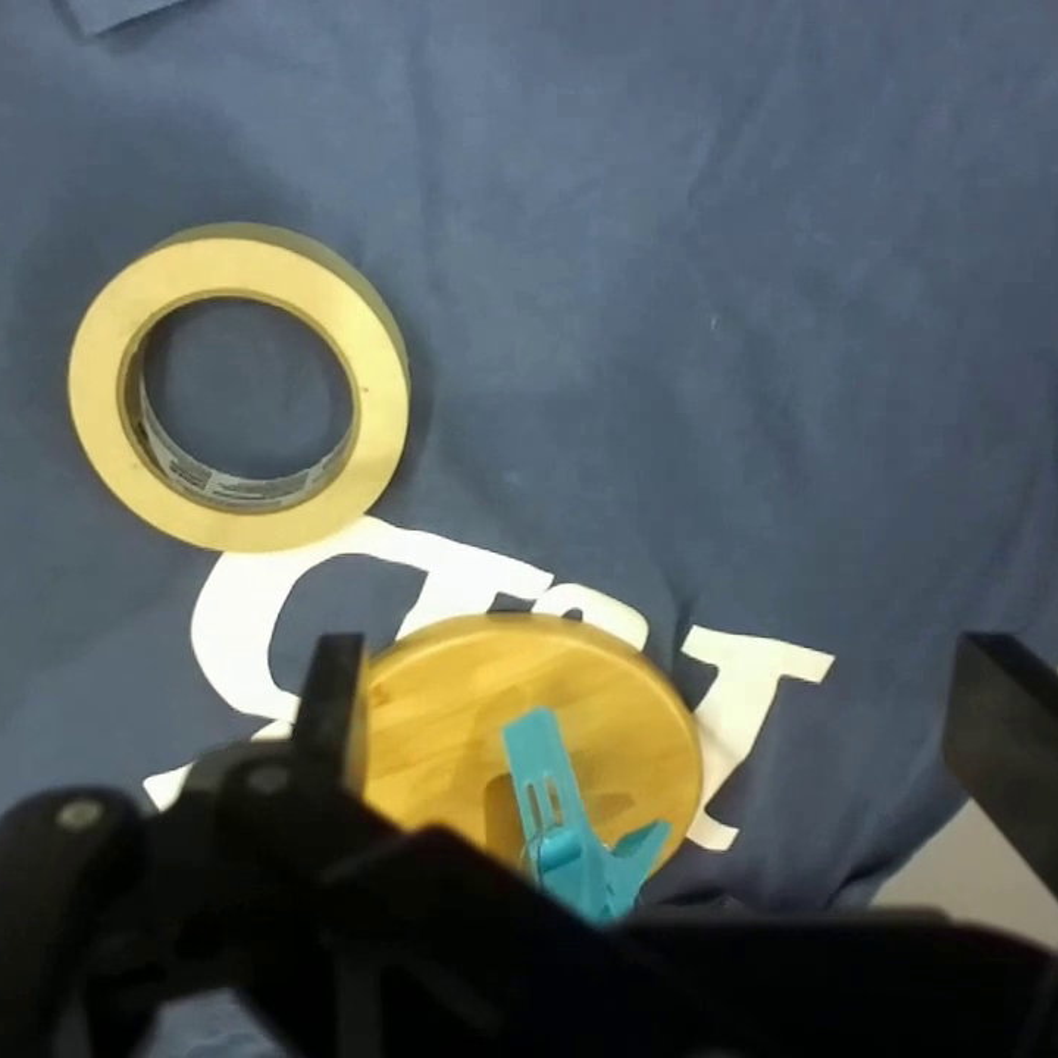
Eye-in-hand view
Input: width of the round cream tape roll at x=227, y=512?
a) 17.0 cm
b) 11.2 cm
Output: b
